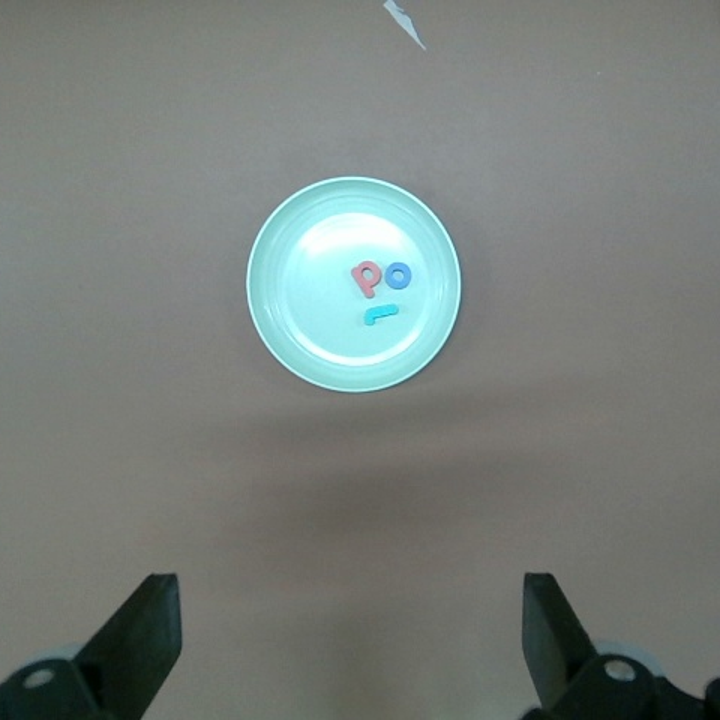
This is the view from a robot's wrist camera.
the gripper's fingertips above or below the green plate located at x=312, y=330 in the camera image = below
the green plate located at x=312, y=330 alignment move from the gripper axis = 6.5 cm left; 6.2 cm up
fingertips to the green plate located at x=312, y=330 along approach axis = 40.2 cm
